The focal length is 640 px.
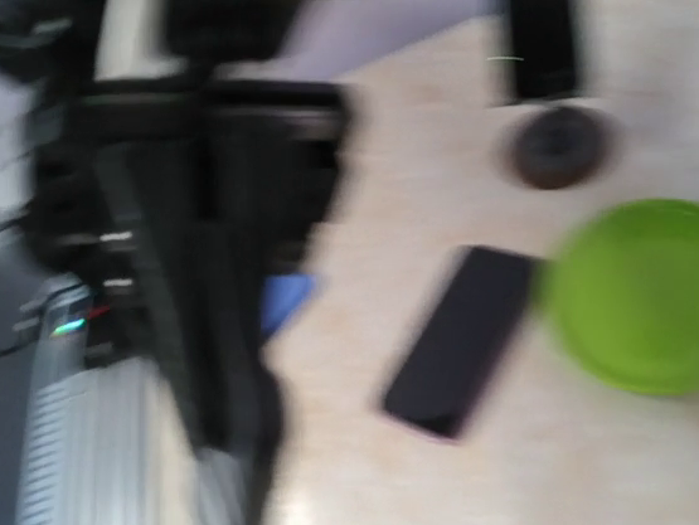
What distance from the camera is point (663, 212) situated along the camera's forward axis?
0.43 meters

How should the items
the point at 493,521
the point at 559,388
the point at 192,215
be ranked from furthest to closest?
the point at 559,388 → the point at 493,521 → the point at 192,215

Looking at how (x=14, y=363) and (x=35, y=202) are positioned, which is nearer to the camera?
(x=35, y=202)

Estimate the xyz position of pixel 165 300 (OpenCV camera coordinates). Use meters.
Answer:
(-0.043, 0.009, 0.148)

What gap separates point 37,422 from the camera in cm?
55.0

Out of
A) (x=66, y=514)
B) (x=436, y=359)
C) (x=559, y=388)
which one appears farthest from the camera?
(x=66, y=514)

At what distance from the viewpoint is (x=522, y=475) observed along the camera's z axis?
1.225 feet

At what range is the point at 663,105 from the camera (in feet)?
1.64

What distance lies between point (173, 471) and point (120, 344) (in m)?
0.14

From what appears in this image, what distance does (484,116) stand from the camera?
1.884ft

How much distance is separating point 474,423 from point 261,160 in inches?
11.42

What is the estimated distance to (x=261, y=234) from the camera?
0.530 feet

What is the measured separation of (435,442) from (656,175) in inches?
10.36

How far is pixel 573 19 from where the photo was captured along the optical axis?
0.43 metres

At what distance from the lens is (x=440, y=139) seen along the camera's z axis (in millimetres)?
580

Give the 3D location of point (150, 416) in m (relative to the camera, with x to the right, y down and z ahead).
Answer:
(-0.163, 0.126, 0.509)

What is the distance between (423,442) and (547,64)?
0.920 feet

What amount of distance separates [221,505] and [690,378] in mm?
314

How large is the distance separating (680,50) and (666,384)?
13.32 inches

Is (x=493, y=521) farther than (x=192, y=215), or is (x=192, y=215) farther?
(x=493, y=521)

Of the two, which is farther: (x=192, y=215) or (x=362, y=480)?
(x=362, y=480)

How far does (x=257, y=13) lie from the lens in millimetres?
133

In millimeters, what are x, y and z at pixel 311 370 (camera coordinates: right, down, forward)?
(-28, 81, 478)
